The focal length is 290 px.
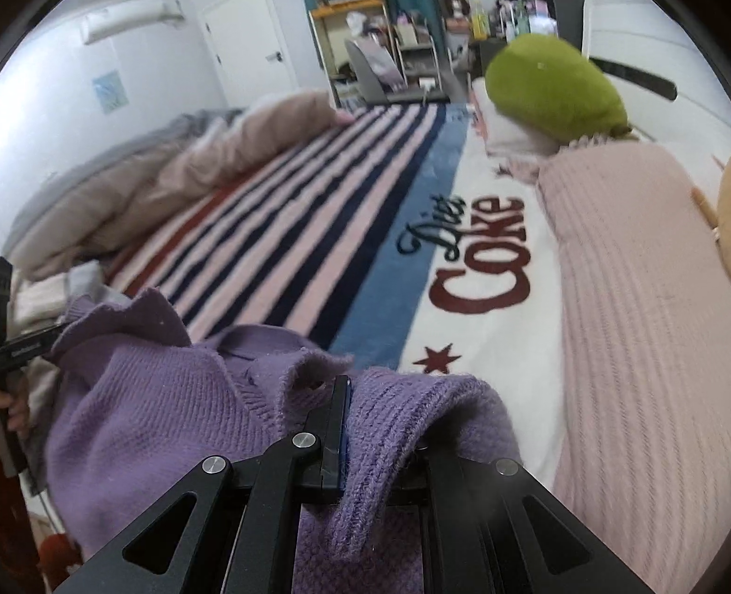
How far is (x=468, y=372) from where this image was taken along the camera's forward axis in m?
0.224

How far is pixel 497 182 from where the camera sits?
16.38 inches

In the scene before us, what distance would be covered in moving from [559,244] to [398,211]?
0.741 ft

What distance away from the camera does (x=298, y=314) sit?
30.3 cm

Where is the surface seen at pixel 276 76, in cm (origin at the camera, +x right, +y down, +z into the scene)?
(-91.2, -237.4, 229.1)

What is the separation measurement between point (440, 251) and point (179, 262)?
43.2cm

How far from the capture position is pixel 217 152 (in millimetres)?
589

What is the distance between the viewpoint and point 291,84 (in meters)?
2.345

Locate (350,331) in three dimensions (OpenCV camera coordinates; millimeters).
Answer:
(-14, 33, 276)

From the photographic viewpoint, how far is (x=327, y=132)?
2.529ft

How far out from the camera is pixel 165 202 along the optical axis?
546mm

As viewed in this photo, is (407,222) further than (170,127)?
No

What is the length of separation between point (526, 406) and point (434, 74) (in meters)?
2.647

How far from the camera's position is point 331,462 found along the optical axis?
7.2 centimetres

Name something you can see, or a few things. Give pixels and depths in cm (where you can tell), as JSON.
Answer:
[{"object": "striped blanket", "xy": [287, 239], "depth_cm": 40.7}, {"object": "green cushion", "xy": [554, 89]}, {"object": "sweater", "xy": [165, 407]}, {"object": "pink pillow", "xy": [643, 295]}]

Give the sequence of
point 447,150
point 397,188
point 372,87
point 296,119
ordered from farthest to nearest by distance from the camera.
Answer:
1. point 372,87
2. point 296,119
3. point 447,150
4. point 397,188

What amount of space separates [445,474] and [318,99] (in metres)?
0.867

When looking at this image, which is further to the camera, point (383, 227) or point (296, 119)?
point (296, 119)
